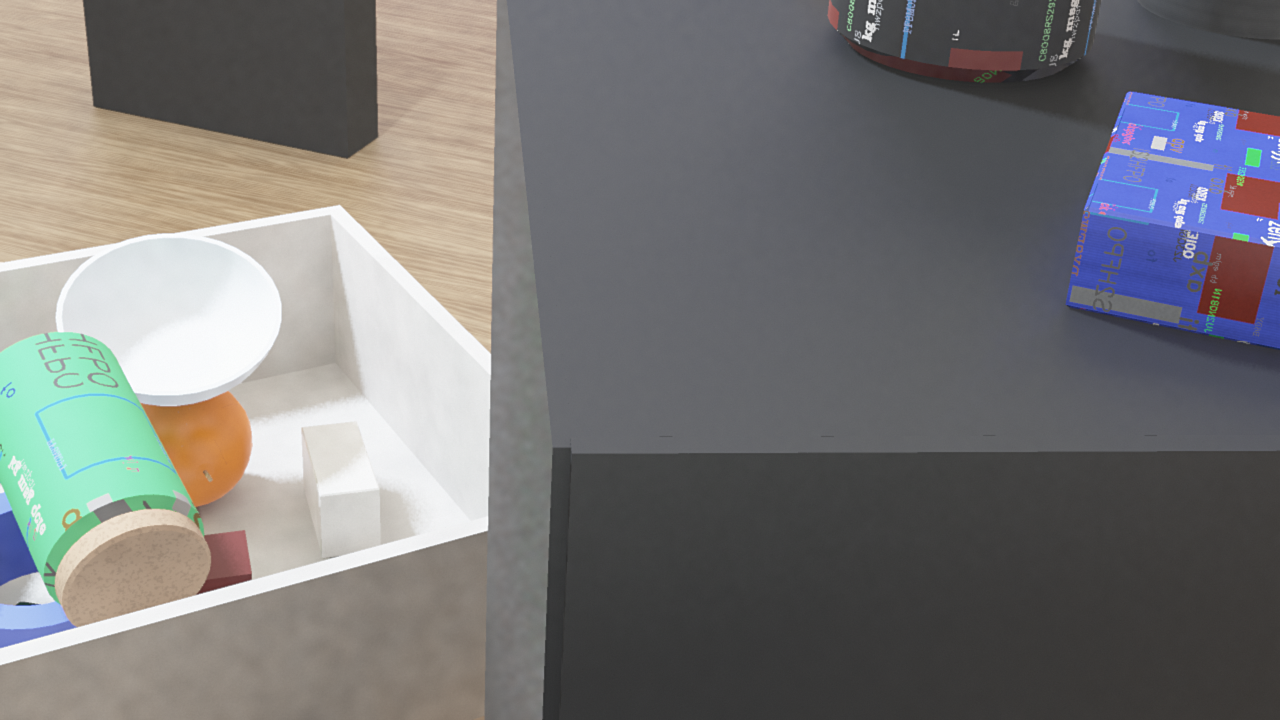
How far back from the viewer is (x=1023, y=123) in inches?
19.53

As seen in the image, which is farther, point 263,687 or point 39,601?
point 39,601

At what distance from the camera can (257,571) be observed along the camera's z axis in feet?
3.358

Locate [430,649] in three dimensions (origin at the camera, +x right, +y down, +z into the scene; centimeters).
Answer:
(-10.7, 14.8, 88.6)

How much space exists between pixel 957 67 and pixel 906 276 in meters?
0.137

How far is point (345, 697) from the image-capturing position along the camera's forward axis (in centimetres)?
87.1

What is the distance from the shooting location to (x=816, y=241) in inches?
16.41

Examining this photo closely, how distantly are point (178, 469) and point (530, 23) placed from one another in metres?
0.567

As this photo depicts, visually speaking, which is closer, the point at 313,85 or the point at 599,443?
the point at 599,443

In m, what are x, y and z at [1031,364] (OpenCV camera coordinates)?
(0.083, 0.001, 0.368)

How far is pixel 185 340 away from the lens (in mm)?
1065

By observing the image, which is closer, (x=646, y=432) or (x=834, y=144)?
(x=646, y=432)

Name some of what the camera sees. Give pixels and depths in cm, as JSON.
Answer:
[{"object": "bowl", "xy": [175, 314], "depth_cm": 107.7}]

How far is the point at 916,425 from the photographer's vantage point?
343mm

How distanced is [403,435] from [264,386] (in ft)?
0.406

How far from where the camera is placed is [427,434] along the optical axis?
3.663ft

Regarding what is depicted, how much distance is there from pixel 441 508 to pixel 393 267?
161mm

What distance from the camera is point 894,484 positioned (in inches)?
13.24
